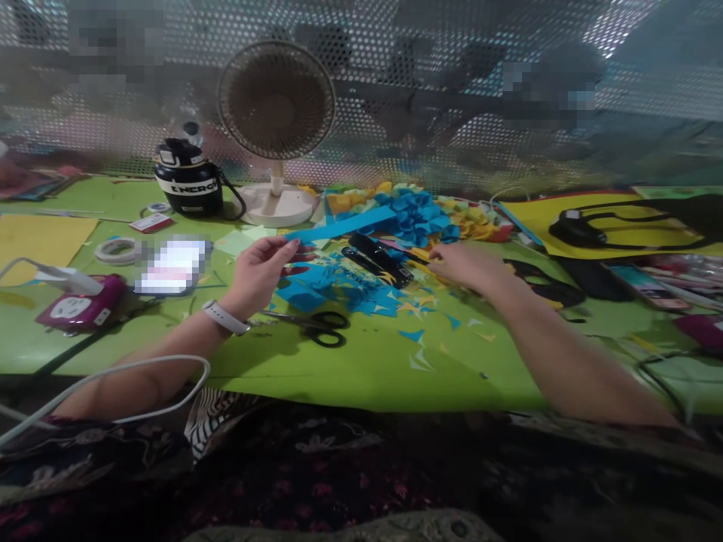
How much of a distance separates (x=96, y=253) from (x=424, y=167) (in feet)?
2.906

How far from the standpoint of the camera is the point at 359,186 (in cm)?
65.6

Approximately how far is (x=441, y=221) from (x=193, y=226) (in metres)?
0.517

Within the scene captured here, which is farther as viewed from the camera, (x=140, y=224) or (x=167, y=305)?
(x=140, y=224)

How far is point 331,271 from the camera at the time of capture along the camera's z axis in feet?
1.391

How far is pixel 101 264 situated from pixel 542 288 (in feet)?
2.586

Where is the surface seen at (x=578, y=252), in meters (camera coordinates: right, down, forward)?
(0.454, -0.051, 0.644)

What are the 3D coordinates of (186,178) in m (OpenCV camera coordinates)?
(-0.317, -0.227, 0.368)

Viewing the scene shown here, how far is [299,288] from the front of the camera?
0.373 meters

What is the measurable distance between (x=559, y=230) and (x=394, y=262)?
45.7cm

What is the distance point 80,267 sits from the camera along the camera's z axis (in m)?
0.285

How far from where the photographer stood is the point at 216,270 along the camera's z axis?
1.182ft

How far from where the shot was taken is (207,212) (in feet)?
1.407

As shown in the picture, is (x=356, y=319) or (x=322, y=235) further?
(x=322, y=235)

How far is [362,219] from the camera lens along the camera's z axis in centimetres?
53.1

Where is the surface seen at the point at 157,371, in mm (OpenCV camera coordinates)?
(-191, 128, 181)

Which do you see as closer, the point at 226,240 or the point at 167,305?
the point at 167,305

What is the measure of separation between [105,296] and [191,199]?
0.285 meters

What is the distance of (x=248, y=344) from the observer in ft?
0.927

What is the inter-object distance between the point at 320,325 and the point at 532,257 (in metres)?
0.521

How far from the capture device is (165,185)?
0.359m
